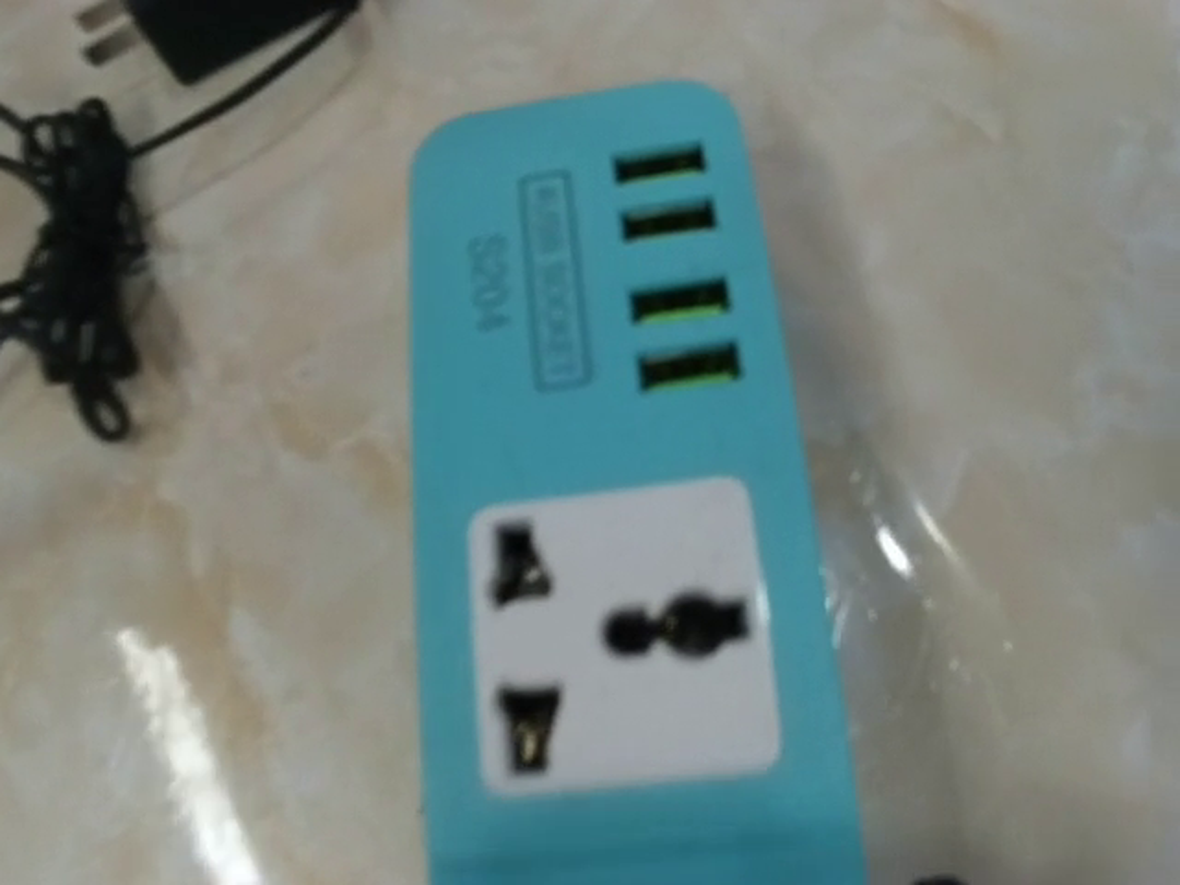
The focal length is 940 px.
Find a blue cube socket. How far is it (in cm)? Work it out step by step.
Pixel: (603, 401)
Endpoints: (416, 501), (806, 481)
Apparent size = √((806 - 416)² + (501 - 481)²) = 391 px
Real size ≈ 4.7 cm
Distance from the camera = focal length × real size / apparent size = 940 × 4.7 / 391 = 11.3 cm
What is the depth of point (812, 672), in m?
0.101
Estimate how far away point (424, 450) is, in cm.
11.7
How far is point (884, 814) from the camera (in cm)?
12.2
